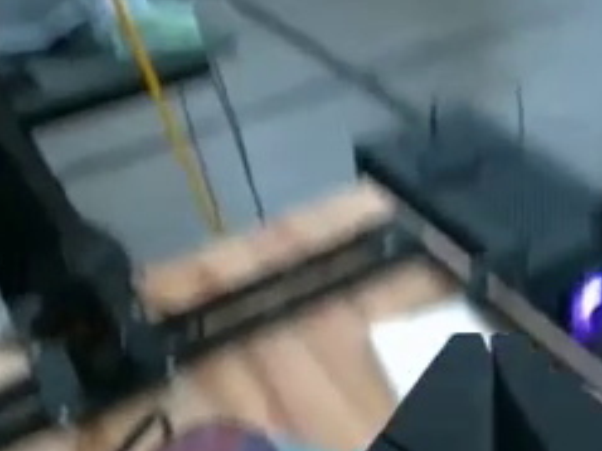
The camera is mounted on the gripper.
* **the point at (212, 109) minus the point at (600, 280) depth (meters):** 2.0
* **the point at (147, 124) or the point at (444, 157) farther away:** point at (147, 124)
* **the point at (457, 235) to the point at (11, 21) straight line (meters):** 0.8
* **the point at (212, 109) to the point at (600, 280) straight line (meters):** 2.2
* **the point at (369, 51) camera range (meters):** 3.6
